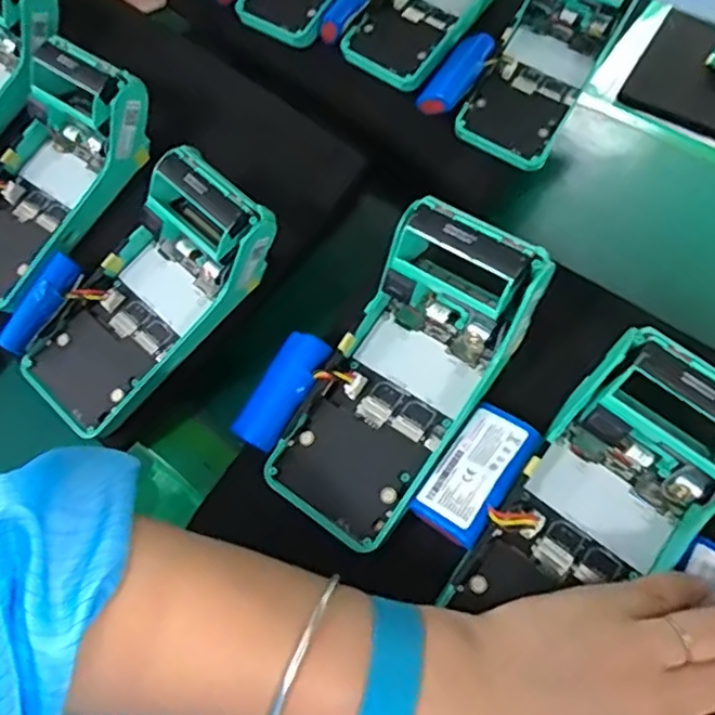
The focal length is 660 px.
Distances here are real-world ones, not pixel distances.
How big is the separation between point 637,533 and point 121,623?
0.779 ft

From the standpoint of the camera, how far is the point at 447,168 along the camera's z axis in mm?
516

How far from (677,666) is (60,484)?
0.25 meters

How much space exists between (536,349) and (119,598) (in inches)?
9.38

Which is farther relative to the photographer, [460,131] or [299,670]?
[460,131]

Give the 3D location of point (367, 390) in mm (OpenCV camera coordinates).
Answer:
(5, 17, 358)

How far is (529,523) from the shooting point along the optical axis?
1.038 ft

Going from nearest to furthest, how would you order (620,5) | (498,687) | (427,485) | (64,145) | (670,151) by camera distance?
(498,687)
(427,485)
(64,145)
(620,5)
(670,151)

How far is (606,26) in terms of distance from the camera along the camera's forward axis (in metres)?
0.50

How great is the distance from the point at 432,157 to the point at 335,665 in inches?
15.15

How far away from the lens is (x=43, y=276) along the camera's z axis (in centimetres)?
37.8

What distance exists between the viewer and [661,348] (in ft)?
0.96

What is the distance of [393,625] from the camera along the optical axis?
269mm

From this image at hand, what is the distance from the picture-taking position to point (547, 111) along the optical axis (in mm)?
501

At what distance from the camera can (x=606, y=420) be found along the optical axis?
309 millimetres

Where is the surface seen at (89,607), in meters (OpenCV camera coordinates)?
(-0.090, 0.084, 0.220)

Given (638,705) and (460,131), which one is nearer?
(638,705)

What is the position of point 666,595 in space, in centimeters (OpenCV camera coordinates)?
(13.2, 10.1, 29.7)

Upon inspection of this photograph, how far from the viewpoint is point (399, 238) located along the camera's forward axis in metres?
0.33

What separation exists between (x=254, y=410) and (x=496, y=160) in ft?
0.95

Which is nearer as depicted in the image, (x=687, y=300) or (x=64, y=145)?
(x=64, y=145)

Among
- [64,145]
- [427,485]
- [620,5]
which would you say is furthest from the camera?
[620,5]

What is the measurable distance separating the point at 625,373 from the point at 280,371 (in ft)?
0.56
